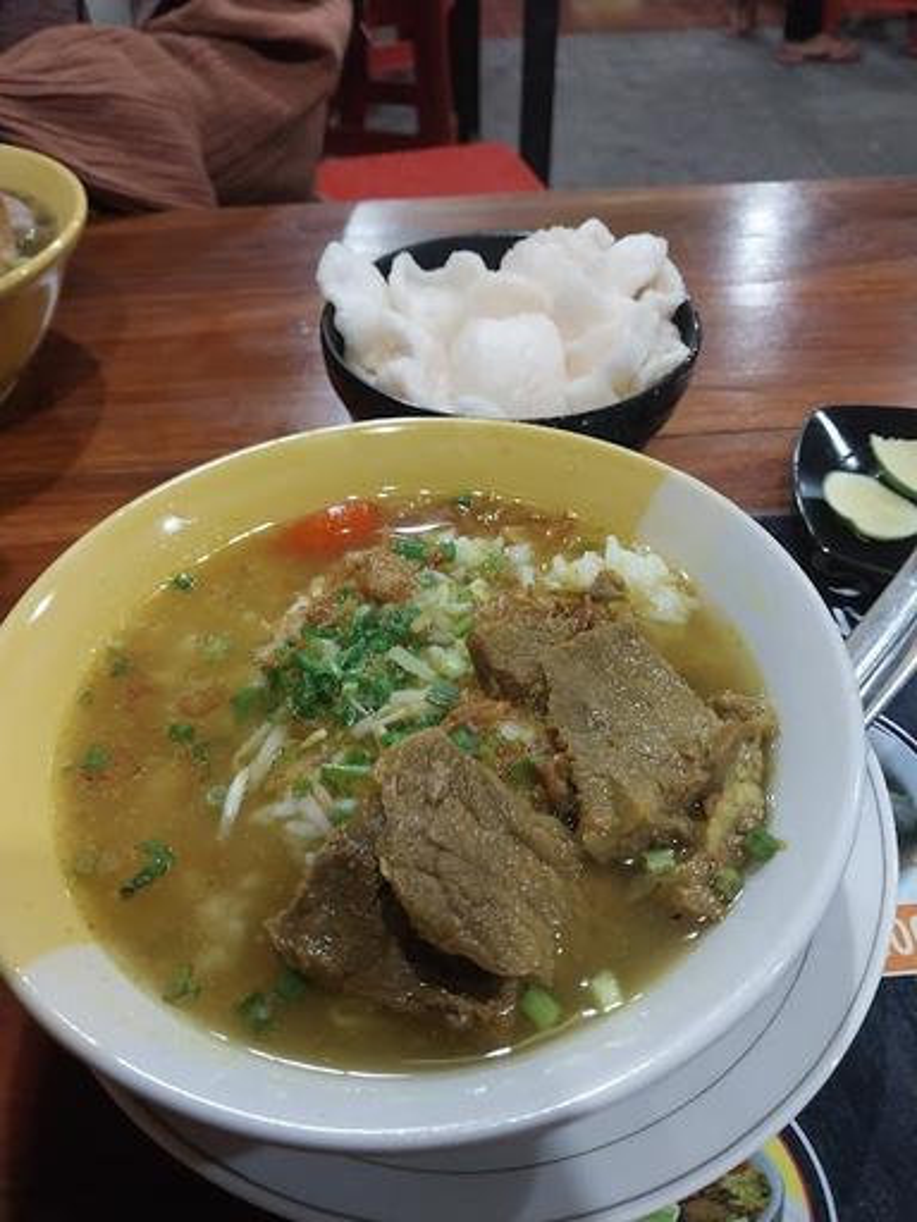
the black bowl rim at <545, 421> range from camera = 20 inches
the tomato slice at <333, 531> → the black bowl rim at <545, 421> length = 3 inches
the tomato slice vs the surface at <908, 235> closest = the tomato slice
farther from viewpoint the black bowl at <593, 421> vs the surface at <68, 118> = the surface at <68, 118>
